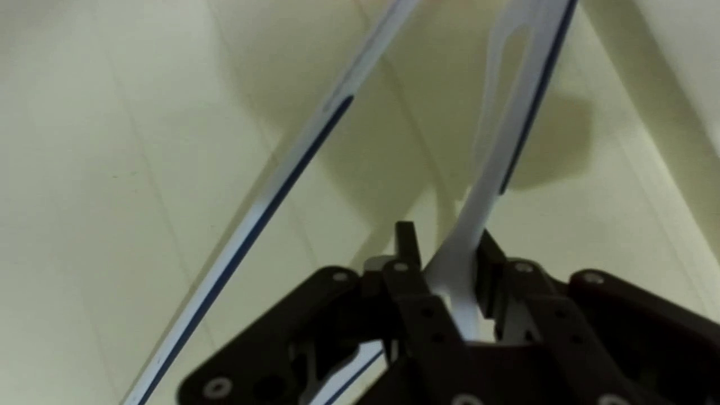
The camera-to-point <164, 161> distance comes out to 26.2cm.
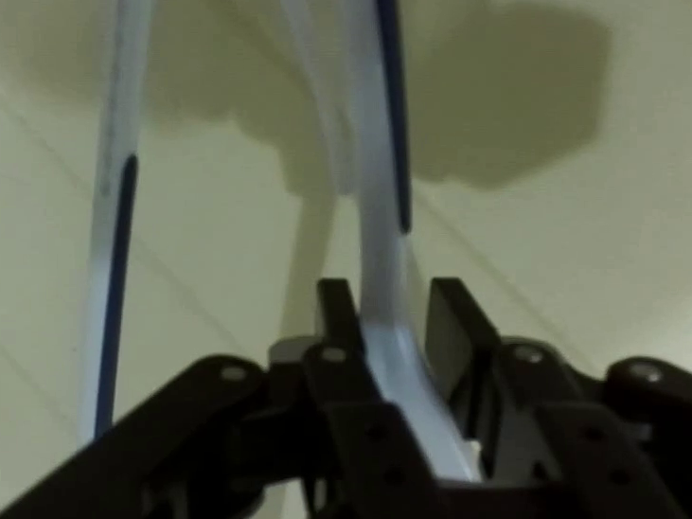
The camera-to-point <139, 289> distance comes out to 24.3cm.
